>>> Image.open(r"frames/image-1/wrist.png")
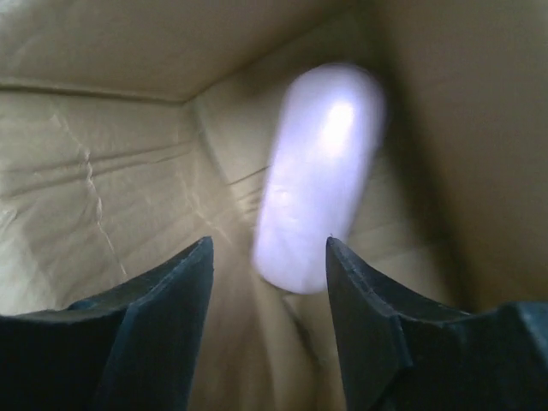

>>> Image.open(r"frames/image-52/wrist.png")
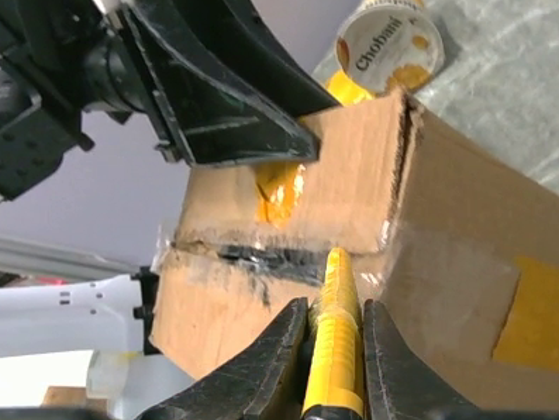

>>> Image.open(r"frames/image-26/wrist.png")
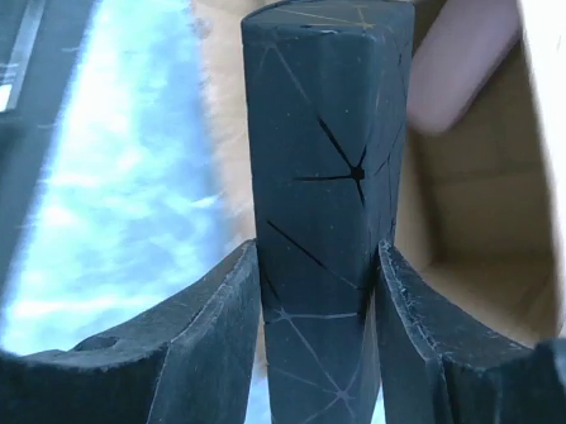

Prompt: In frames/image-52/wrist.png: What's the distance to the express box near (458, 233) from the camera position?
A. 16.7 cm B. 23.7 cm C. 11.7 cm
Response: B.

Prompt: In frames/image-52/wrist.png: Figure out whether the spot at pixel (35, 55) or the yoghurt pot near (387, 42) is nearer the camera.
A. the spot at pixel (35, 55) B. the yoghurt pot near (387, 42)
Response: A.

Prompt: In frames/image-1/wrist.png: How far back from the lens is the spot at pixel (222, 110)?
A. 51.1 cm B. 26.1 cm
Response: B.

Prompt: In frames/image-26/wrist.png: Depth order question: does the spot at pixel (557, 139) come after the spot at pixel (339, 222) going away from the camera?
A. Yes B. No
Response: A.

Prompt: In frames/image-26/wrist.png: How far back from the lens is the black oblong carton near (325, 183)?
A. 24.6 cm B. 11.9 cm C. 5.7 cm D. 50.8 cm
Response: B.

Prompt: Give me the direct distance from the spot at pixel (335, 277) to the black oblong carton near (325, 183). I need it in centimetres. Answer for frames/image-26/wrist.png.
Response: 2.3 cm

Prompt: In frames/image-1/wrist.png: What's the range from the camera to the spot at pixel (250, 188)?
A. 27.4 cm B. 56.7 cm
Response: A.

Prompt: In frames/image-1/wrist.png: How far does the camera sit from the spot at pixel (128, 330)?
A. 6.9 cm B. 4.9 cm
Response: A.

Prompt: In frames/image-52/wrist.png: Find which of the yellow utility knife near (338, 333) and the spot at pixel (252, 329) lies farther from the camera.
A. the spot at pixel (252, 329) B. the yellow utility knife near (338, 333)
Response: A.

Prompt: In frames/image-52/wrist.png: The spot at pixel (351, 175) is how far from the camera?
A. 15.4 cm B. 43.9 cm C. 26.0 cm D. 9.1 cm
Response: C.

